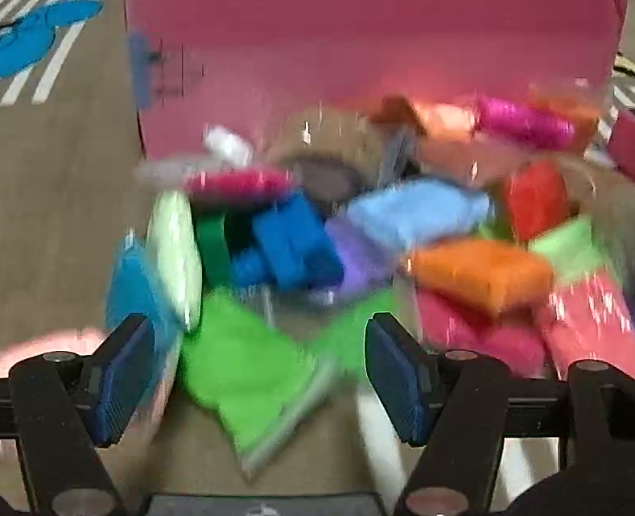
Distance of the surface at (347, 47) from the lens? 276 millimetres, roughly.
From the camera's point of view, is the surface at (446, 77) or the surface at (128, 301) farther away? The surface at (446, 77) is farther.
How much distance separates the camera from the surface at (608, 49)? That's 309 millimetres.
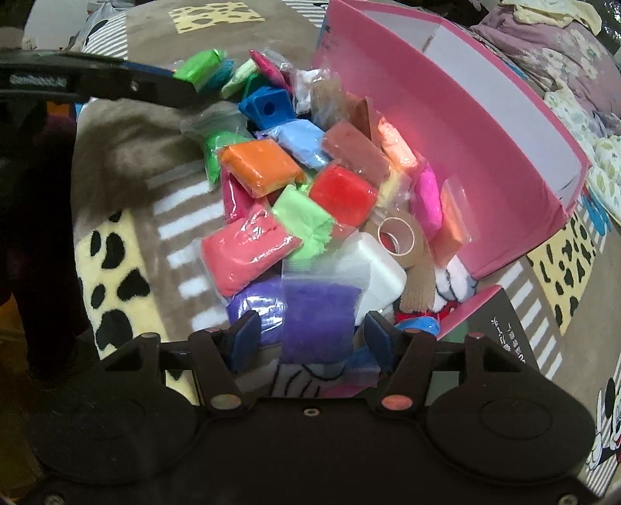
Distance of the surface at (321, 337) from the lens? 152 millimetres, roughly.
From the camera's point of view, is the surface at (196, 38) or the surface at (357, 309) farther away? The surface at (196, 38) is farther.
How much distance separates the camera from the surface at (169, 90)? That's 123 millimetres.
